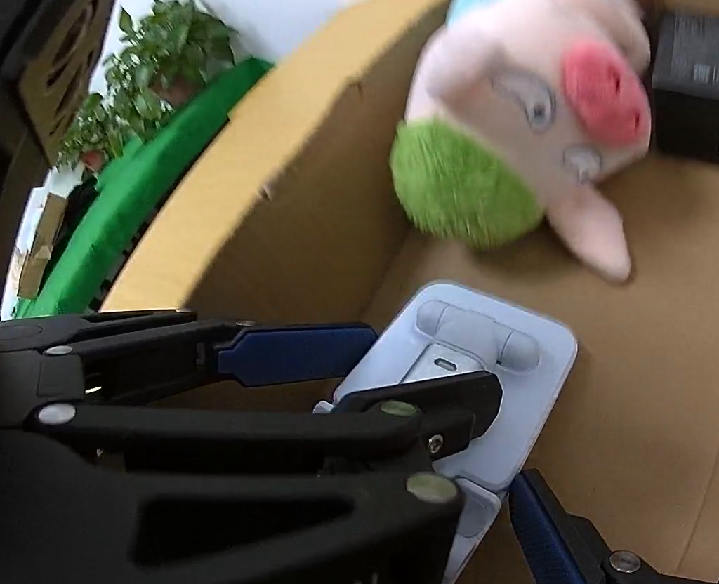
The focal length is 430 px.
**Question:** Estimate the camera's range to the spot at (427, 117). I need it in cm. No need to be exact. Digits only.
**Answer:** 15

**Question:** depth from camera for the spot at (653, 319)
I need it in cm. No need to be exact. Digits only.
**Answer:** 13

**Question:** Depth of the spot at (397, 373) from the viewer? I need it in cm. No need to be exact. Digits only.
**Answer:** 13

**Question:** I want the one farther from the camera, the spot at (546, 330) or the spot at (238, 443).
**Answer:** spot at (546, 330)

